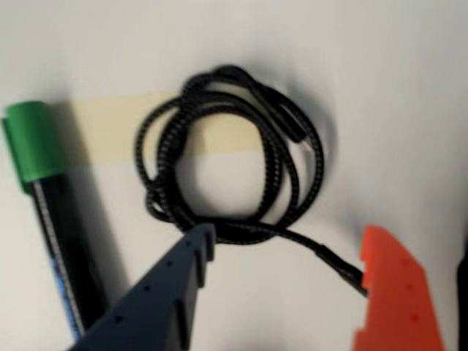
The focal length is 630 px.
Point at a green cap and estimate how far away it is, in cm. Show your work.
Location: (32, 143)
Opposite edges: (20, 102), (45, 177)
Size in the image = √((45 - 20)² + (177 - 102)²) = 79 px
Actual size ≈ 3.2 cm
Distance from the camera = focal length · actual size / size in the image = 630 · 3.2 / 79 = 25.5 cm
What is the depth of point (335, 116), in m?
0.257
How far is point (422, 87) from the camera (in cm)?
25.1
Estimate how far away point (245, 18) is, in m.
0.259
